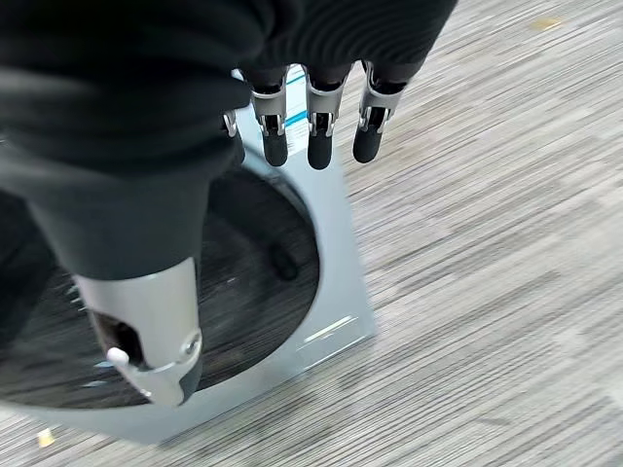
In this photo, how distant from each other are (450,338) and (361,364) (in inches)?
7.33

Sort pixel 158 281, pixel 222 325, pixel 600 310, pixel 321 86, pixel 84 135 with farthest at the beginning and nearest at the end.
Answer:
pixel 600 310 → pixel 222 325 → pixel 321 86 → pixel 158 281 → pixel 84 135

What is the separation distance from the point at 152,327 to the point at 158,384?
0.97 inches

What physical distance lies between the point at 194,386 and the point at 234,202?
9.35 inches

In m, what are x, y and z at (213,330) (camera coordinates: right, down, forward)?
(-0.121, 0.119, 0.435)

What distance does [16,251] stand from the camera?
11.22 inches

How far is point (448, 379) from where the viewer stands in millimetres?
576

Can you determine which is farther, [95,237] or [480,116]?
[480,116]

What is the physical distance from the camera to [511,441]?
495 millimetres

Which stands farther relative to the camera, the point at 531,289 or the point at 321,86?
the point at 531,289

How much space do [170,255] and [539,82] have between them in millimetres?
1501

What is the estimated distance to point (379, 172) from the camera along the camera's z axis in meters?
1.012

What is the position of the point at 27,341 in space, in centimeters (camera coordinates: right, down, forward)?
(-30.5, 10.7, 34.2)

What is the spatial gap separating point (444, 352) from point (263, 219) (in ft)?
1.586

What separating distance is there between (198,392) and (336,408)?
0.864 ft

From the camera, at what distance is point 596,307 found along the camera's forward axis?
0.589 meters

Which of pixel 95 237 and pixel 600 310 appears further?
pixel 600 310

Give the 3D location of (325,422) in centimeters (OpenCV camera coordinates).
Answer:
(5.1, 33.6, 58.4)

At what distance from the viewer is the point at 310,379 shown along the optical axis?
25.32 inches

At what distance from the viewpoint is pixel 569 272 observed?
2.118 feet

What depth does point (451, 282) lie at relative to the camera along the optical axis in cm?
69.9

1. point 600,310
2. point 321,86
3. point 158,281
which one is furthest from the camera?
point 600,310

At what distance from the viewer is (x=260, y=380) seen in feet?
2.022
